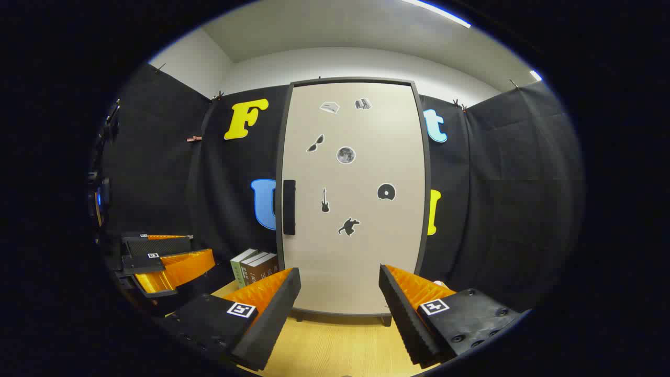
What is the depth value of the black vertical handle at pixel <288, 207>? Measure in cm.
38.8
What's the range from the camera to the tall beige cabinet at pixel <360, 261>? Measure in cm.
39.5
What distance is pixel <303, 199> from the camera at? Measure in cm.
41.5
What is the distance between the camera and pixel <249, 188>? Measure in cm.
85.8
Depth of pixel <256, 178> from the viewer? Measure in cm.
85.8
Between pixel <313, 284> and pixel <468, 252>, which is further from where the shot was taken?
pixel <468, 252>
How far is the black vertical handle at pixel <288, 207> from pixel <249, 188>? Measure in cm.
60.3
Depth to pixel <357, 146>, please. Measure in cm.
39.7
